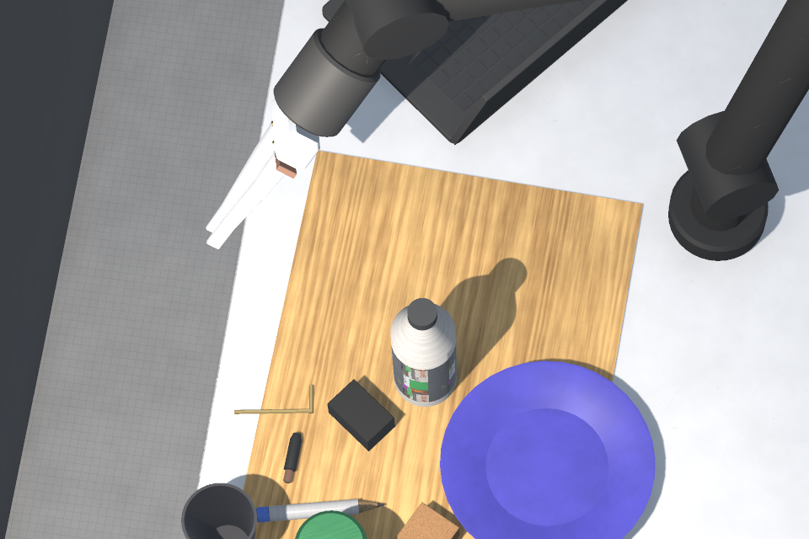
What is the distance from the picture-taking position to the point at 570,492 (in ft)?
9.804

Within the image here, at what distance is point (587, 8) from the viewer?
297.0 centimetres

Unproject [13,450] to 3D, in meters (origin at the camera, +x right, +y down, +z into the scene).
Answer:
(-0.510, 0.236, 3.731)

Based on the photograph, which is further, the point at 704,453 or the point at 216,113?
the point at 216,113

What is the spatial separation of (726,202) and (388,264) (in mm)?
384

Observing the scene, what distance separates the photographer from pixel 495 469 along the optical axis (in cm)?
299.9

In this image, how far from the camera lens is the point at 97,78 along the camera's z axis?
397.9cm

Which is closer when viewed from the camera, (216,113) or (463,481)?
(463,481)

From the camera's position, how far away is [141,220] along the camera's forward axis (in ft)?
12.811

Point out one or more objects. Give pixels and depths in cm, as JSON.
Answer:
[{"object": "box", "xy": [361, 414], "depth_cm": 299.5}, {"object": "plate", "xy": [547, 456], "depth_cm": 300.3}]

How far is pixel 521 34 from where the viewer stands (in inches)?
124.97

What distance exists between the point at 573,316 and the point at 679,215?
158 mm

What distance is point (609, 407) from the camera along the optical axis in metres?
3.012

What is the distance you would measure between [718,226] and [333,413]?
1.498 ft

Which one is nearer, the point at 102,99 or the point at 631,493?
the point at 631,493

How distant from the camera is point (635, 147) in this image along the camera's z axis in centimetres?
313.6

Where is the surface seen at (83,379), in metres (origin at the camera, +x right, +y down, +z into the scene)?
(-0.429, 0.147, 3.823)

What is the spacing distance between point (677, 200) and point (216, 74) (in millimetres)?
1082
